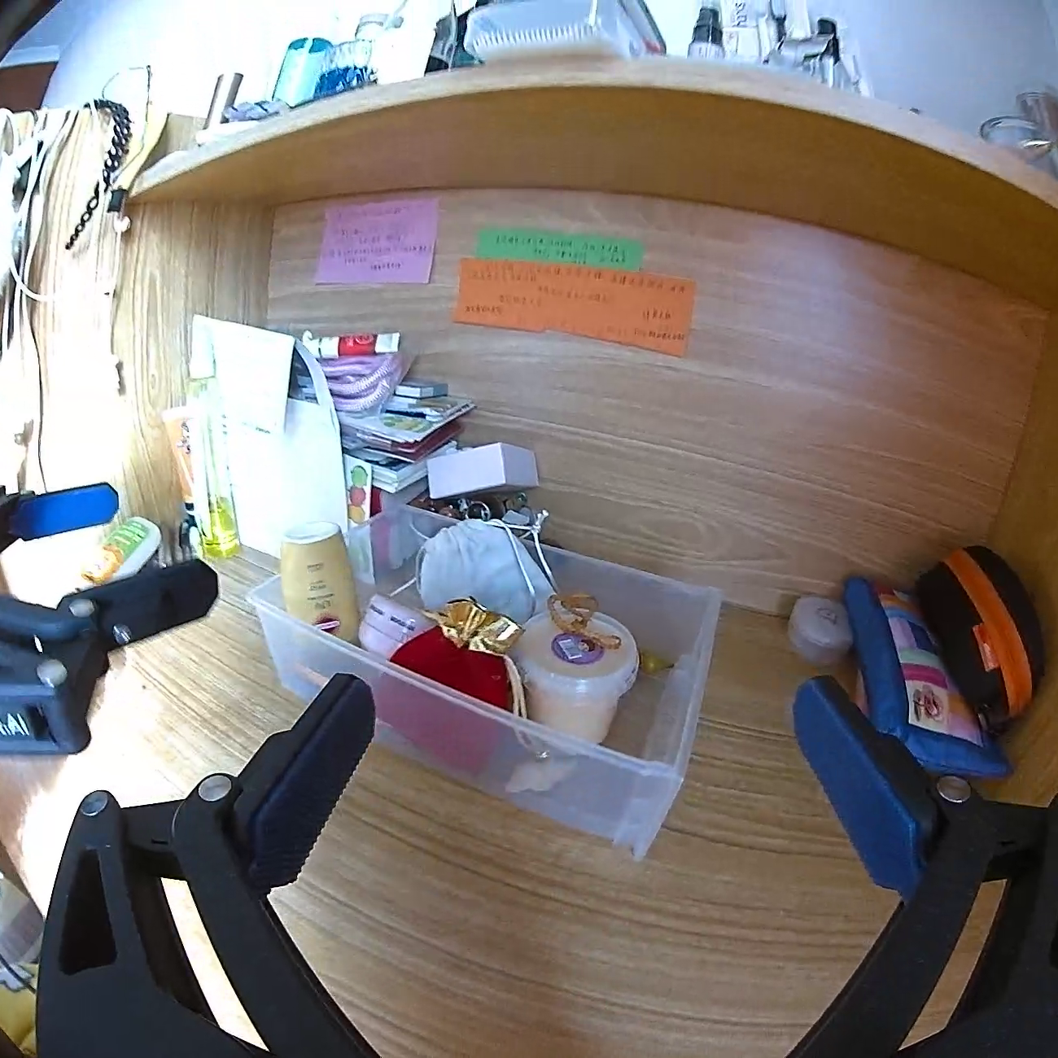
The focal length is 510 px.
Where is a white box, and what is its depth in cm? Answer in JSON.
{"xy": [491, 468], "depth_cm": 38.1}
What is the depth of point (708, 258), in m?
0.33
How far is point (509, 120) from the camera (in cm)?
19.7
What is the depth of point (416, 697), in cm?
21.9
